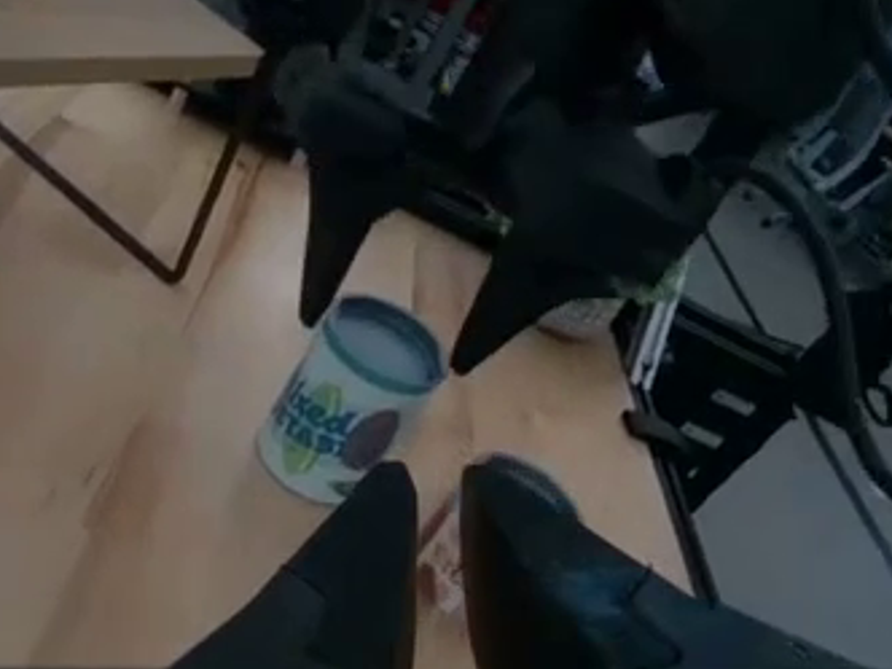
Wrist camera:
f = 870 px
(1) To center the gripper on the small blue-grey-topped can near (366, 380), go left or right?
A) left
B) right
Solution: A) left
(2) How far away from the viewer does the small blue-grey-topped can near (366, 380) sit?
A) 0.385 m
B) 0.264 m
C) 0.181 m
Solution: A) 0.385 m
(3) Given the gripper's current pointing direction, how far ahead of the fingertips is the shelf board near (84, 20)?
A) 0.289 m
B) 0.160 m
Solution: A) 0.289 m
(4) Find the gripper displacement, left-right and up-down in the camera view, that aligns it with the shelf board near (84, 20).
A) left: 0.129 m; down: 0.065 m
B) left: 0.129 m; up: 0.065 m
C) right: 0.129 m; down: 0.065 m
D) right: 0.129 m; up: 0.065 m
Solution: B) left: 0.129 m; up: 0.065 m
